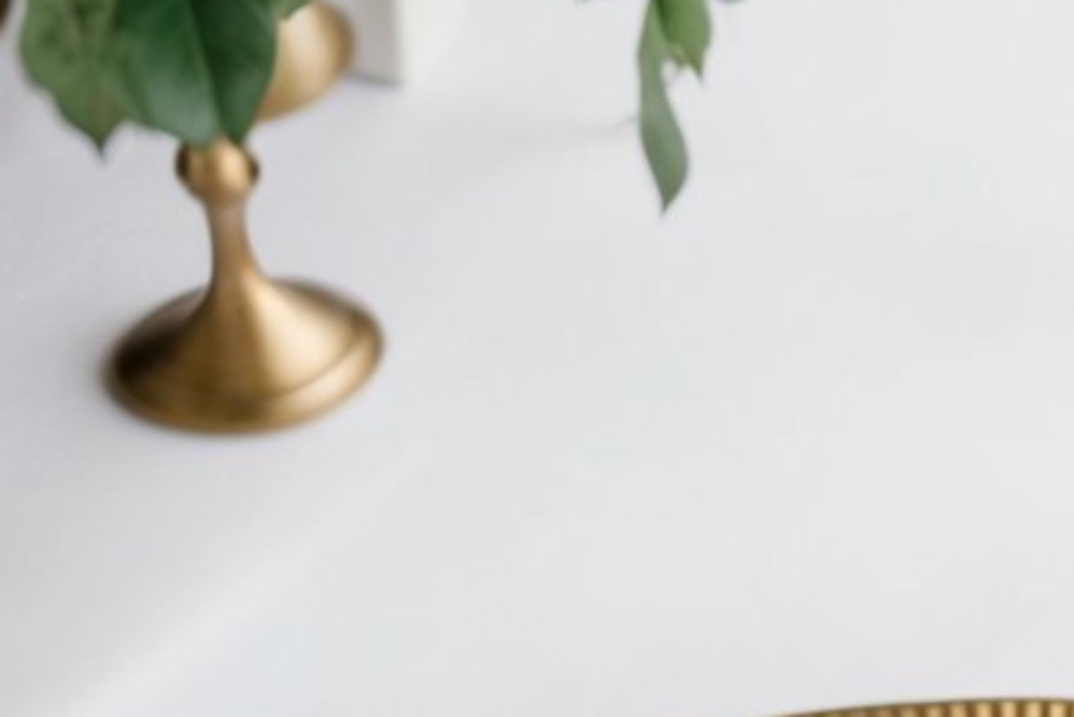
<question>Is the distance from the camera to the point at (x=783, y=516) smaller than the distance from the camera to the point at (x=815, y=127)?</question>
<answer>Yes</answer>
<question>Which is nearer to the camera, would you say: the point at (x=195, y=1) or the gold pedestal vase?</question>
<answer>The point at (x=195, y=1)</answer>
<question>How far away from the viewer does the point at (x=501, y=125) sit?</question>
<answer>1.195 meters</answer>
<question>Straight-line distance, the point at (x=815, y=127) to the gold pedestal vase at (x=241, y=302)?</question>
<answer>0.204 meters</answer>
